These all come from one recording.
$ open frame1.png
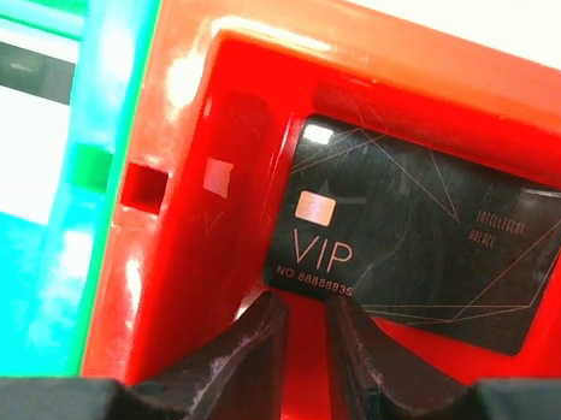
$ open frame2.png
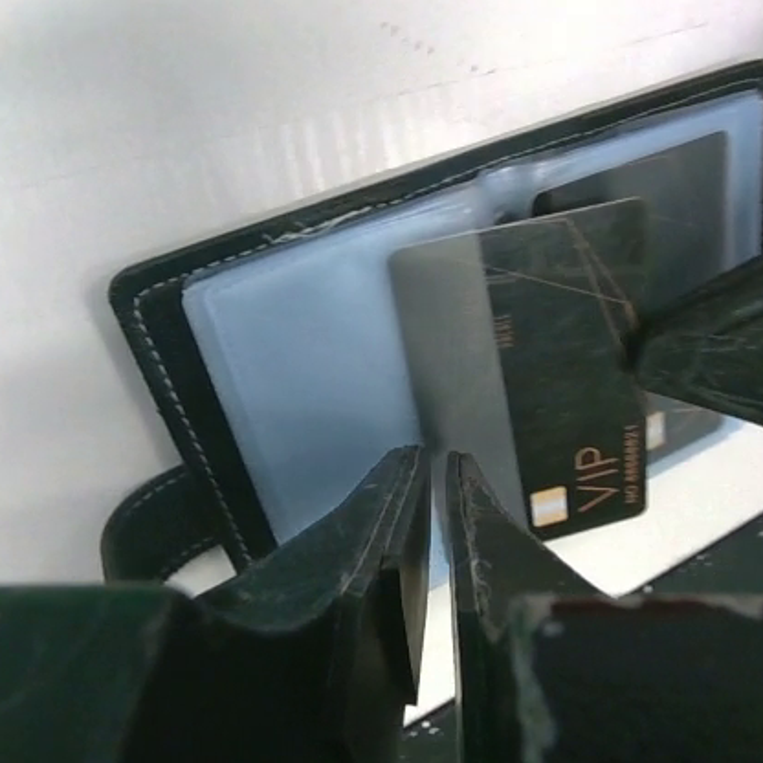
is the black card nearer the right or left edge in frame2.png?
right
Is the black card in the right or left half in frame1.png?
right
